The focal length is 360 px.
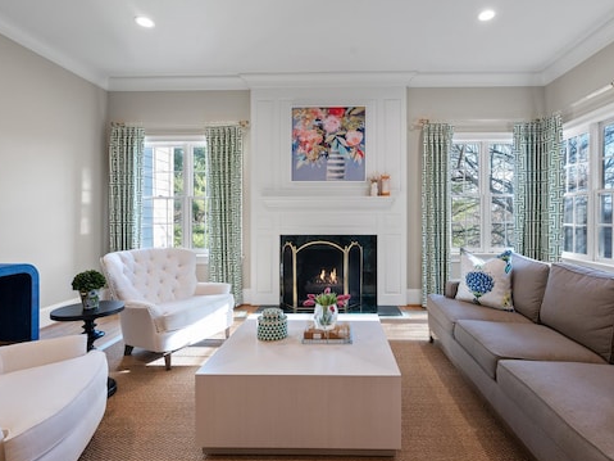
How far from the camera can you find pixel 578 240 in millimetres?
4069

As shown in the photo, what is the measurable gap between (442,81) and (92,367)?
4.66 meters

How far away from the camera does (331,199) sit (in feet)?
15.1

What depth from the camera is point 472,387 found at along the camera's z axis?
8.22ft

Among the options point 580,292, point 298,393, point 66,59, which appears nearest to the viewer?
point 298,393

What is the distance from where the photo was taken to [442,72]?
448cm

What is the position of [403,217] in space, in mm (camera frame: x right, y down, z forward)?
(1251, -169, 4629)

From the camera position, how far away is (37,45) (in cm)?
392

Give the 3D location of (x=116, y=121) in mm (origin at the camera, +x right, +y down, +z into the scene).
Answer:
(-2533, -1463, 4997)

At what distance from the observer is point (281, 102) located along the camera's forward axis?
15.4ft

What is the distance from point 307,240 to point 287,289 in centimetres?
67

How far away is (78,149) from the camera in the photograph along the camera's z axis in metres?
4.60

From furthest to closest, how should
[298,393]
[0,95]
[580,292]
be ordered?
[0,95] > [580,292] > [298,393]

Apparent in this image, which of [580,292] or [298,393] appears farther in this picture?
[580,292]

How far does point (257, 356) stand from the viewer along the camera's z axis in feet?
6.92

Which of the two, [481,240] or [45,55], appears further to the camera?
[481,240]

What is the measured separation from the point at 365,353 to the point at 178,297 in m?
2.12

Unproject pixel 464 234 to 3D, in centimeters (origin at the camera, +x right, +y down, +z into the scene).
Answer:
(214, 5, 481)

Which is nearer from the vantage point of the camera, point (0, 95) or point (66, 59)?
point (0, 95)

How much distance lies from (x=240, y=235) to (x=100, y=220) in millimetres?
1876

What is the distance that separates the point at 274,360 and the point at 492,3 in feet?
10.8

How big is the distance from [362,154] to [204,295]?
255cm

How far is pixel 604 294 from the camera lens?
201 centimetres
